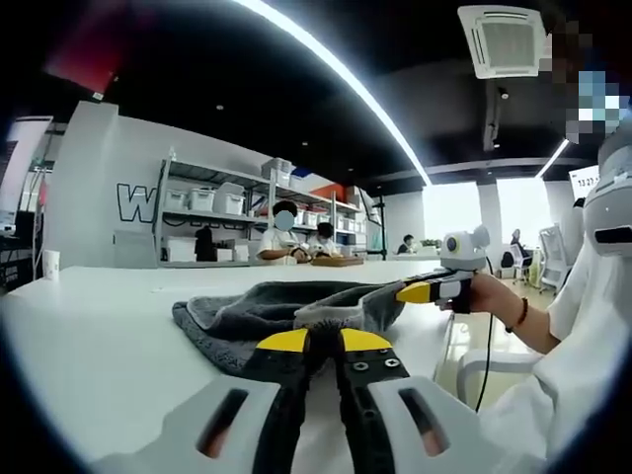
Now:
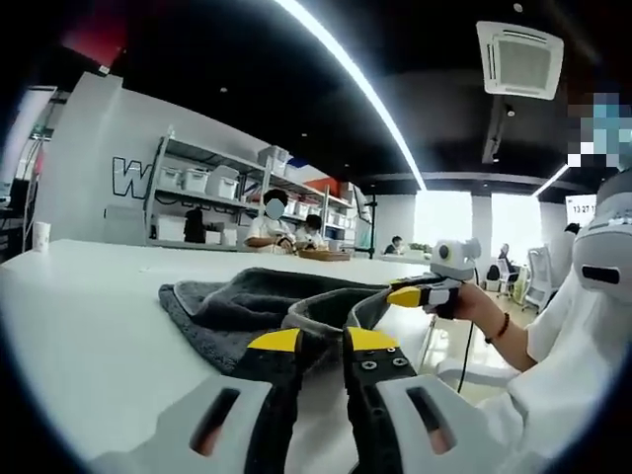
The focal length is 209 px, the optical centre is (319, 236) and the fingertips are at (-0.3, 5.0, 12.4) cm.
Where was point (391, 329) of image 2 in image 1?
[407, 327]
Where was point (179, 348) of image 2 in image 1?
[193, 361]
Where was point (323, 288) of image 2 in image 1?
[337, 291]
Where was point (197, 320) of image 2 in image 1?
[212, 333]
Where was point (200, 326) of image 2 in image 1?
[215, 338]
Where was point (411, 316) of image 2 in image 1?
[426, 313]
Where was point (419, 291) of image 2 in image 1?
[428, 286]
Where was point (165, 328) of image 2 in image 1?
[179, 343]
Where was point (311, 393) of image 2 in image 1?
[324, 393]
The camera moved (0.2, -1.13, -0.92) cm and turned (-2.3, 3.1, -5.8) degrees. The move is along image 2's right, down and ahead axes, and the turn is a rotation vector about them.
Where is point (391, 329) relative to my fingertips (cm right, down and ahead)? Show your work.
Match in image 1: (407, 327)
Lens distortion: too large to triangulate
Depth by eye ≈ 26.7 cm
Right of the camera ≈ 10.3 cm
Down from the camera ≈ 13.3 cm
From the fingertips = (right, down, depth) − fingertips = (10.3, 13.3, 26.7) − (-0.3, 5.0, 12.4) = (10.6, 8.3, 14.3) cm
Is that point where the fingertips would close? no
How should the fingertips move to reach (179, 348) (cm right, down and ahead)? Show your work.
Match in image 1: (193, 361)
Lens distortion: too large to triangulate
Depth by eye ≈ 17.4 cm
Right of the camera ≈ -16.1 cm
Down from the camera ≈ 12.8 cm
From the fingertips = (right, down, depth) − fingertips = (-16.1, 12.8, 17.4) − (-0.3, 5.0, 12.4) = (-15.8, 7.8, 5.0) cm
Is that point where the fingertips would close? no
